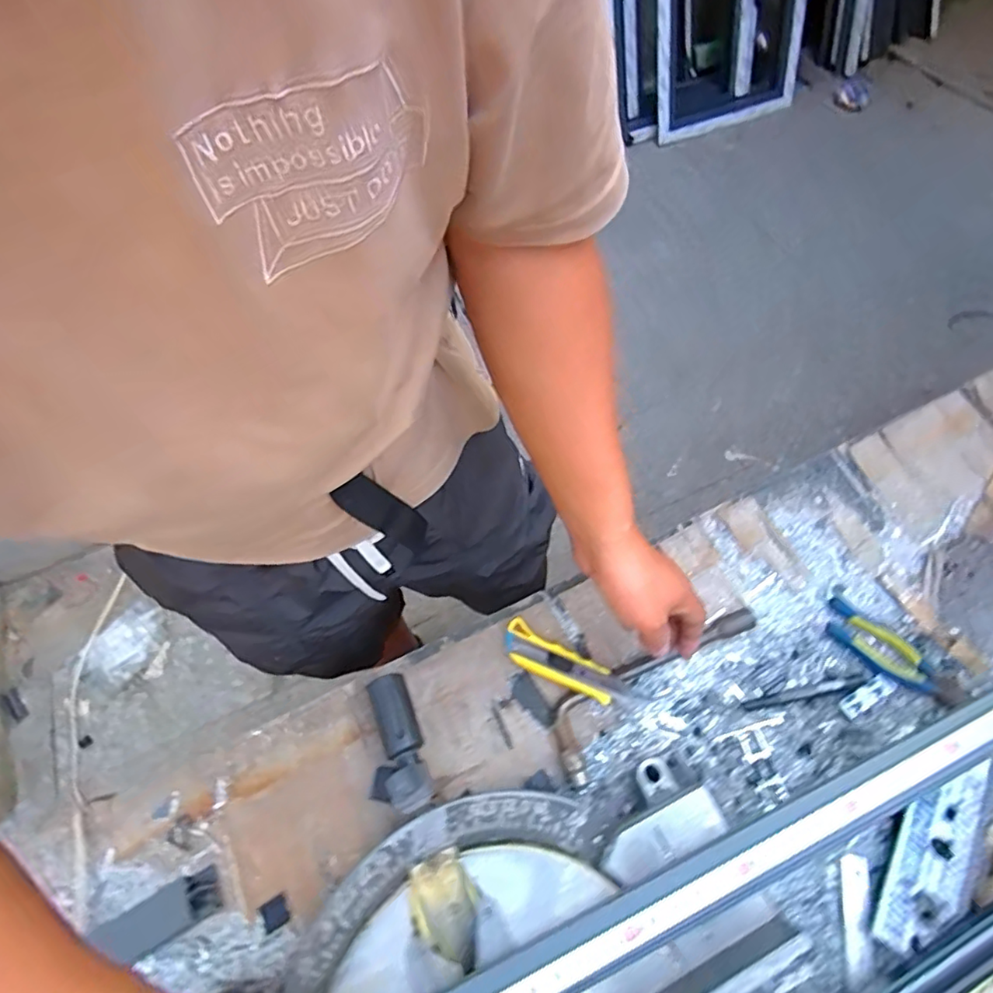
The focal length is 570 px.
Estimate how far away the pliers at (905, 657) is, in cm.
61.1
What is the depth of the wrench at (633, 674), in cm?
60.7
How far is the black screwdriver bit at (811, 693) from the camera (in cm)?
59.6
